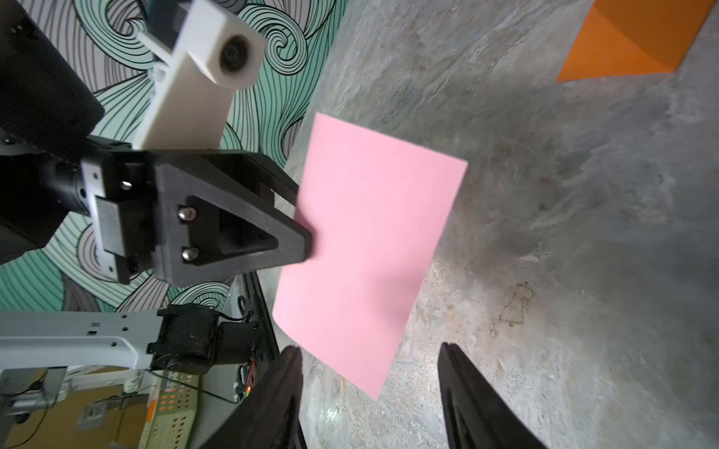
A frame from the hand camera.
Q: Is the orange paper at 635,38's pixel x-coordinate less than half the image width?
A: No
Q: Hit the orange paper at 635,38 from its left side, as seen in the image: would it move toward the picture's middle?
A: No
